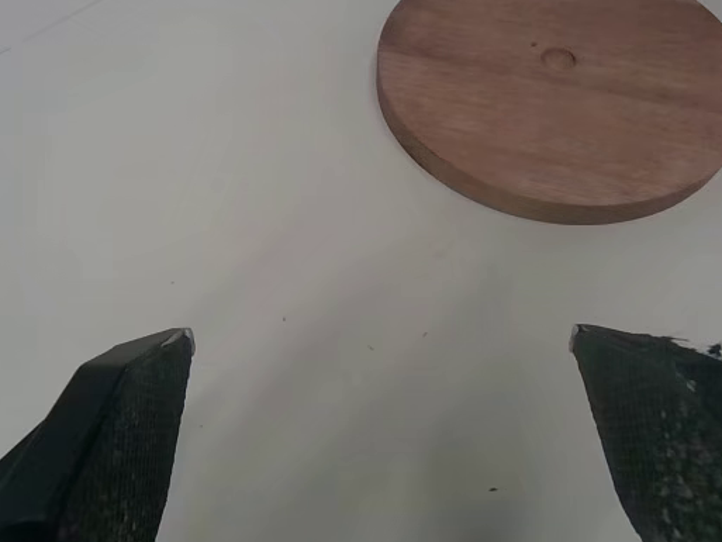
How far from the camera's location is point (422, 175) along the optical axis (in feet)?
0.67

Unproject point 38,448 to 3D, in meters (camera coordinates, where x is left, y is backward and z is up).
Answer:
(0.037, -0.060, -0.020)

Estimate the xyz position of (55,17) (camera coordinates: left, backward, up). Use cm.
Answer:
(14.4, -25.9, 12.0)

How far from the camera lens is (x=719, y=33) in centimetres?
22.4

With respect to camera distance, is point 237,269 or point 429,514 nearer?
point 429,514

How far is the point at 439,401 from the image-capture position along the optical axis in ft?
0.51

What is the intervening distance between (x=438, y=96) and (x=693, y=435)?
0.530ft

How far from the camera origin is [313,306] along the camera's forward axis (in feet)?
0.58

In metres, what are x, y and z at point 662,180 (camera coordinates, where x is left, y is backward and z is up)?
(-0.099, -0.188, 0.030)

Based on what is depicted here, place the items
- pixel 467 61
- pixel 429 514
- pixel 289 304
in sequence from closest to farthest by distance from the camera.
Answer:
pixel 429 514
pixel 289 304
pixel 467 61

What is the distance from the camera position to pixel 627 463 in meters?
0.09

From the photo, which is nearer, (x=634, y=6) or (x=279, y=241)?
(x=279, y=241)

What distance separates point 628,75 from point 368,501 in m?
0.18

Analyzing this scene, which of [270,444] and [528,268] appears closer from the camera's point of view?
[270,444]

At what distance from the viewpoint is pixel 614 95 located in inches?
8.15

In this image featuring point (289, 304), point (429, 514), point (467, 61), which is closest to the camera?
point (429, 514)

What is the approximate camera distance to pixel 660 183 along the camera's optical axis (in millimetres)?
187

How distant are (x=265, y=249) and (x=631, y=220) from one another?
0.12 meters

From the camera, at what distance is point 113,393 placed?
6.8 centimetres

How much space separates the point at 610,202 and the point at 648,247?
0.02 metres

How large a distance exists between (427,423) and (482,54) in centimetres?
14.4

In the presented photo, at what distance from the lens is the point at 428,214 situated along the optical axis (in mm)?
195

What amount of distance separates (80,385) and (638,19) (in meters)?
0.24
